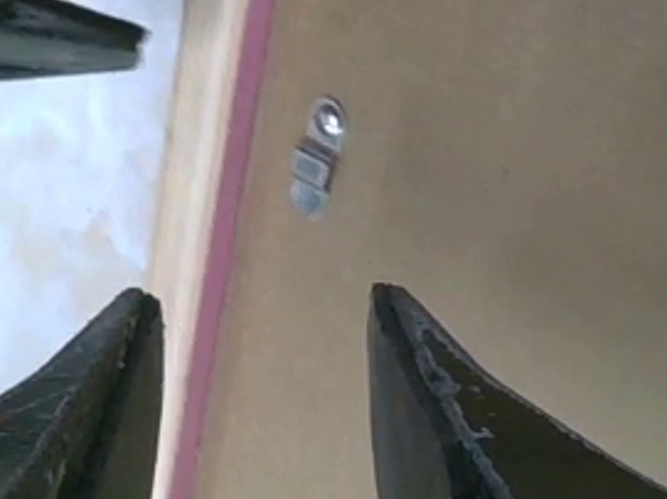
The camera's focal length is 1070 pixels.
I'm trying to figure out if point (407,224) or point (114,473) is closer to the camera. Which?
A: point (407,224) B: point (114,473)
B
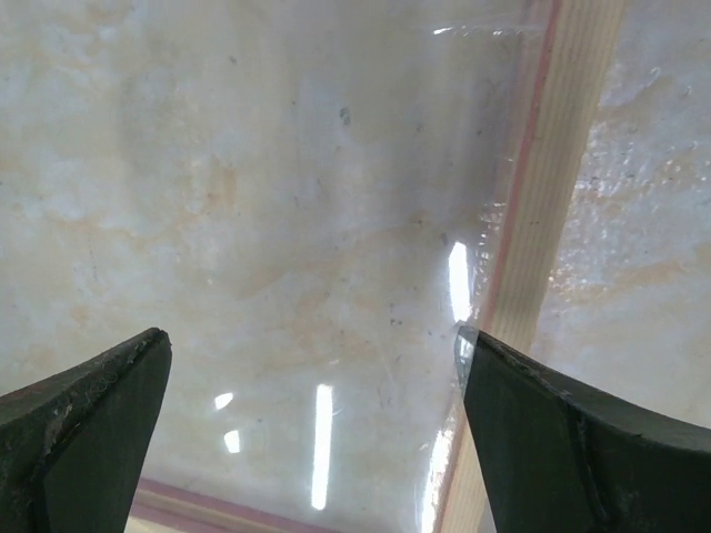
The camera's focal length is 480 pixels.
I'm trying to figure out if point (458,231) or point (21,253) is closer to the camera. Which?
A: point (21,253) B: point (458,231)
B
